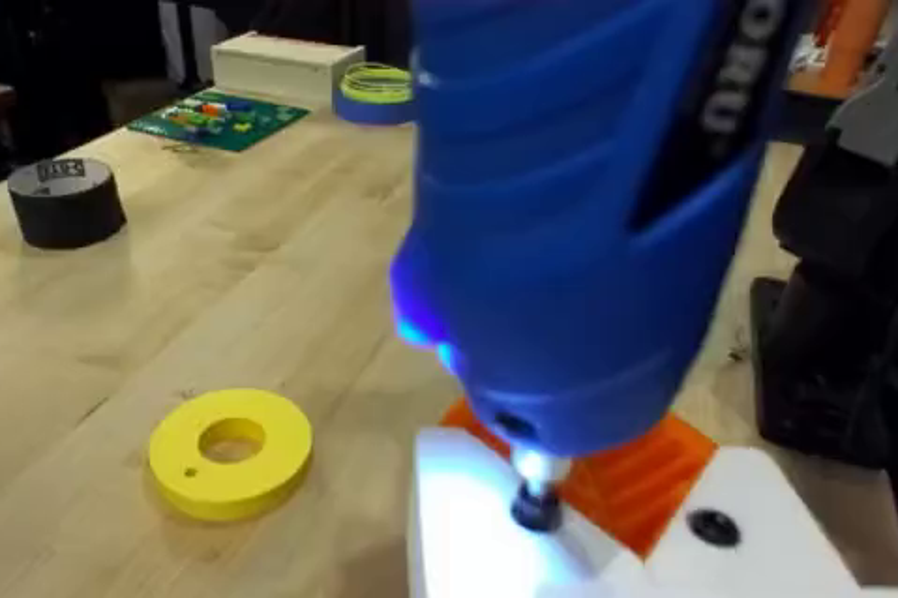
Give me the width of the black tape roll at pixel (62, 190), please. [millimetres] About 83mm
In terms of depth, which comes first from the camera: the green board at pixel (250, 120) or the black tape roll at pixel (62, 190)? The black tape roll
